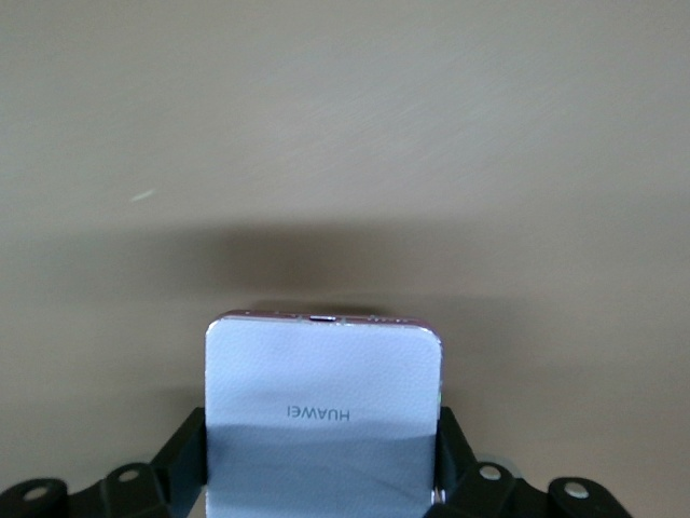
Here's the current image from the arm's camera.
The surface at <355, 60> is at a depth of 157 mm.
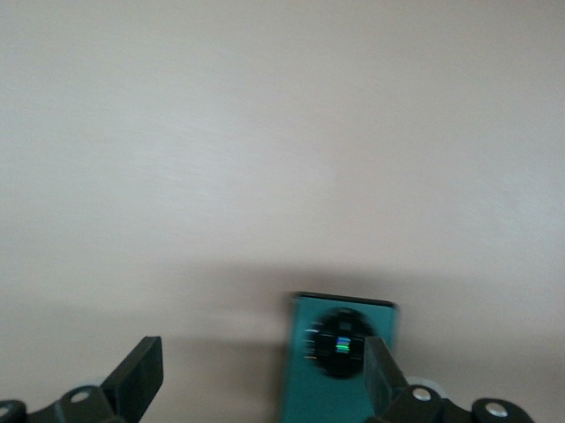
The surface at <164, 231> is at a depth of 231 mm.
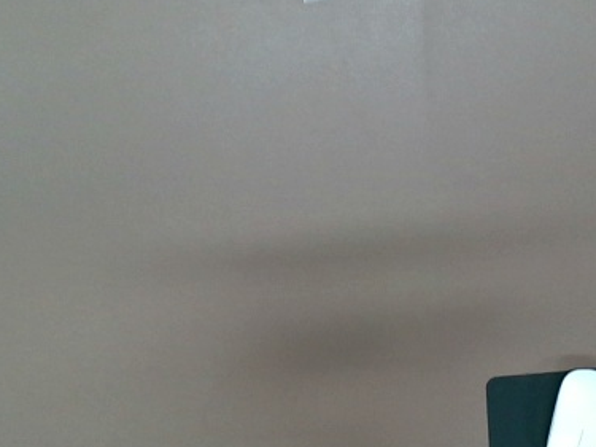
The mouse at pixel <580, 419> is at a depth of 574 mm.
